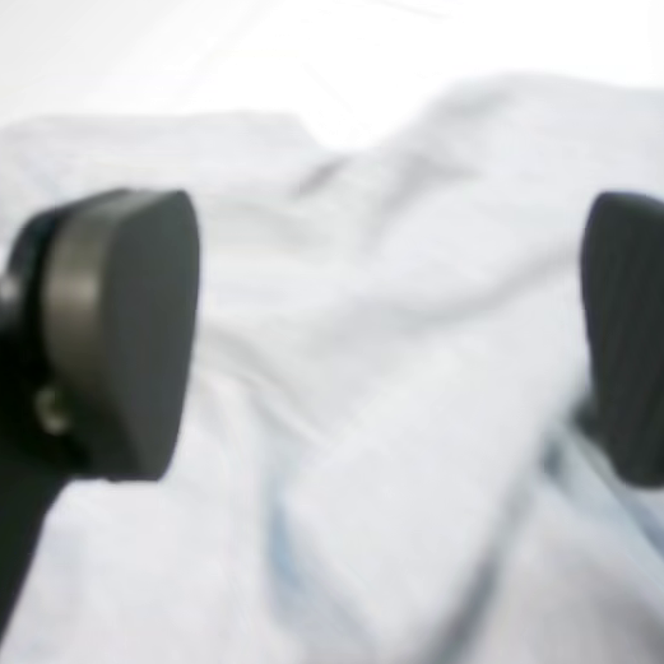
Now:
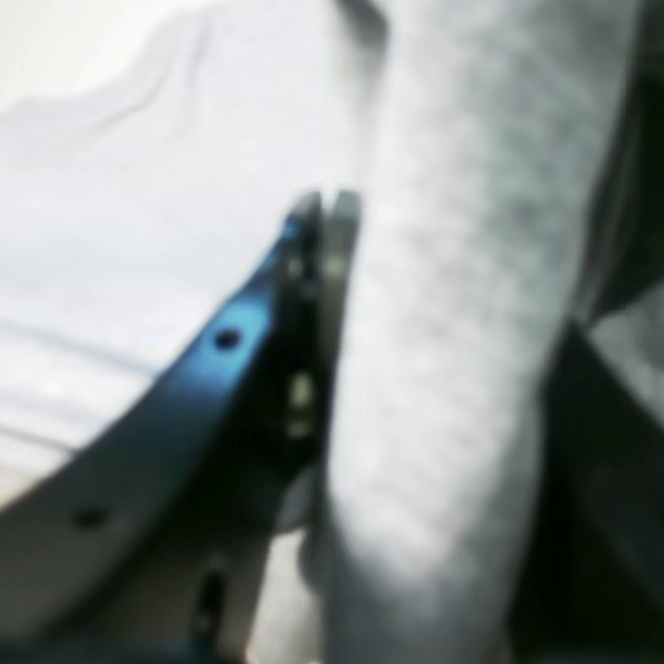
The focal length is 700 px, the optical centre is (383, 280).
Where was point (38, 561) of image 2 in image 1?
on the gripper
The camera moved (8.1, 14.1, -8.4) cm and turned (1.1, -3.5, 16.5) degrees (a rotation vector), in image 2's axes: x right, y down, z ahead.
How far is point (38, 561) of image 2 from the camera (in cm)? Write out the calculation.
Same point in image 1: it moves with the camera, so can't triangulate
Depth ≈ 5.4 cm
